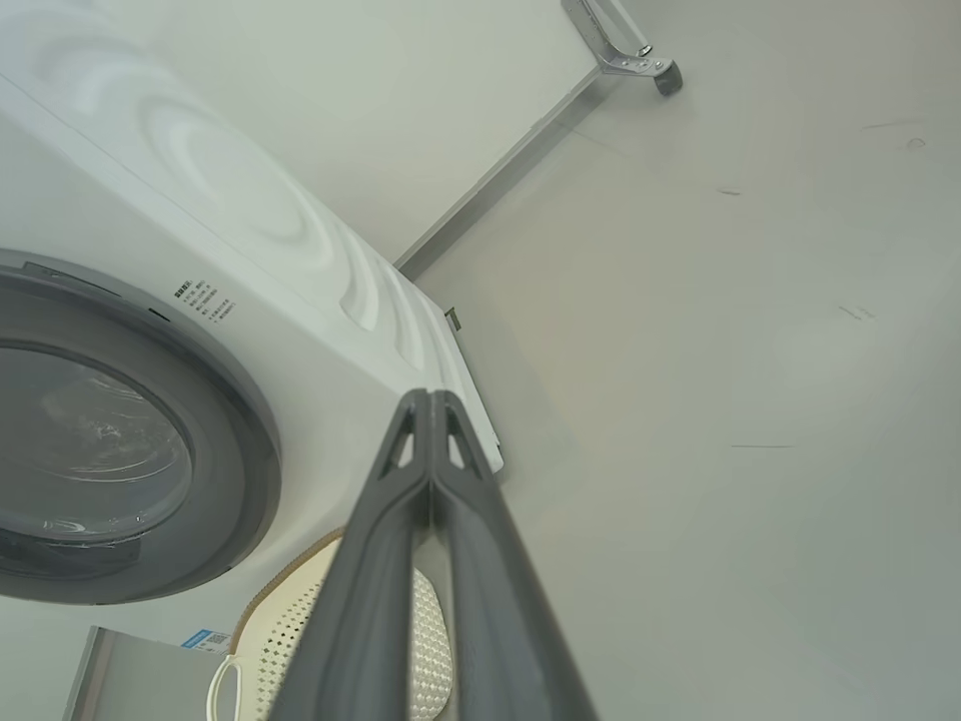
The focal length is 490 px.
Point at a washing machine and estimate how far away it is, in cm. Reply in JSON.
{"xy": [104, 346], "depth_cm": 41.5}
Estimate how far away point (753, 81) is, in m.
0.74
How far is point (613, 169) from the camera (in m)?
0.87
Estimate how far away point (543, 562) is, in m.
0.55
